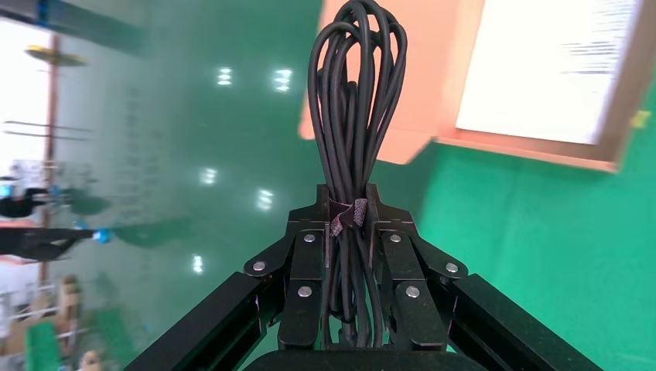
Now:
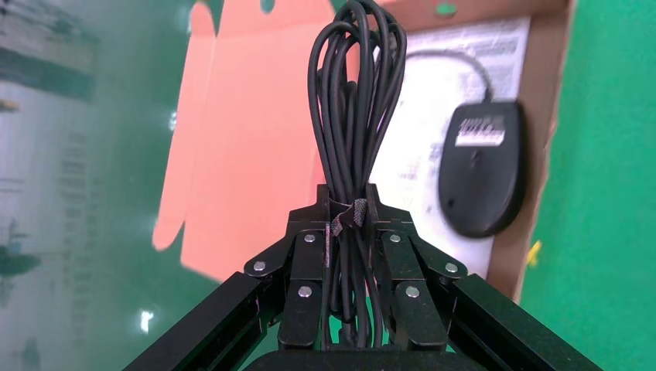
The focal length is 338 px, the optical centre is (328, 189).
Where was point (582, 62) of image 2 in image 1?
out of view
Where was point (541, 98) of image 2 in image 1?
out of view
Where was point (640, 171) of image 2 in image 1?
out of view
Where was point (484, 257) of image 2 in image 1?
[592, 128]
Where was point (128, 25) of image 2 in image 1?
out of view
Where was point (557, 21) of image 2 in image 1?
out of view
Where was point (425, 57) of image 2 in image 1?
out of view
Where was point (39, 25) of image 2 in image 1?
out of view
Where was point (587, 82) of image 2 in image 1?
out of view
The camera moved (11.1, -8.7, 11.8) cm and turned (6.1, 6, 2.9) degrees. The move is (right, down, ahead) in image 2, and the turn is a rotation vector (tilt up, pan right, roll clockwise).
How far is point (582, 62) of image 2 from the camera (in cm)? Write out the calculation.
In image 1: out of view, so can't triangulate
Estimated depth ≈ 22.2 cm
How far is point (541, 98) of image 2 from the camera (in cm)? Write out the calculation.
In image 1: out of view, so can't triangulate
Estimated depth ≈ 23.3 cm
